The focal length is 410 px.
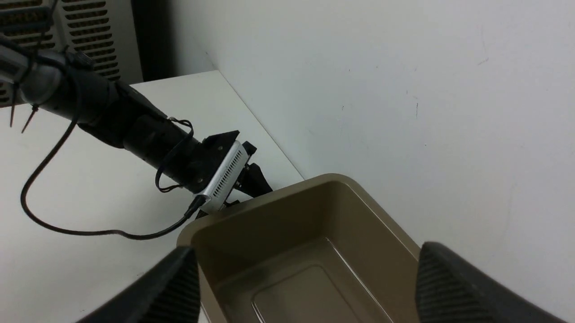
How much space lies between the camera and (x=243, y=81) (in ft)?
2.461

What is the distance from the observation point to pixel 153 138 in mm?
455

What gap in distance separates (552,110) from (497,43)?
0.065 meters

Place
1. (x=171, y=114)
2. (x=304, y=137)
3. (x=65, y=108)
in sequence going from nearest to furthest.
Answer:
1. (x=65, y=108)
2. (x=304, y=137)
3. (x=171, y=114)

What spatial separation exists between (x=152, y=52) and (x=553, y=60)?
1196 millimetres

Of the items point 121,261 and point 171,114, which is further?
point 171,114

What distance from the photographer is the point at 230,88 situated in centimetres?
80.6

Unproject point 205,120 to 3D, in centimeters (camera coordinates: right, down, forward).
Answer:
(-16.1, -8.7, 72.4)

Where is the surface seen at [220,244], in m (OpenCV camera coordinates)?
(-0.088, 0.088, 0.473)

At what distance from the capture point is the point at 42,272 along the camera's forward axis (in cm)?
47.7

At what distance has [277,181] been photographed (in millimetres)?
637

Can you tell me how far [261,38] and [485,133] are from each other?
1.329 ft

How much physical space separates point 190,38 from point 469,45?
75.3 cm

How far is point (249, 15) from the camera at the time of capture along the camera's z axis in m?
0.654

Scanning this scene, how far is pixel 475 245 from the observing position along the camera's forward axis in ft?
1.262

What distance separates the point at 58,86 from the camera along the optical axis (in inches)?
15.40

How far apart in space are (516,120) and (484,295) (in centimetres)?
27.1

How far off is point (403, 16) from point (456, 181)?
162 millimetres

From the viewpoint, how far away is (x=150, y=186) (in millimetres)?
595

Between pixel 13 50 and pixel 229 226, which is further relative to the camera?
pixel 229 226

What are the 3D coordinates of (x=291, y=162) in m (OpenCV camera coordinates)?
(-0.008, -0.011, 0.670)

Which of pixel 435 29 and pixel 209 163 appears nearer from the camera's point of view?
pixel 435 29

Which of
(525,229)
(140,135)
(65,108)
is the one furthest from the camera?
(140,135)
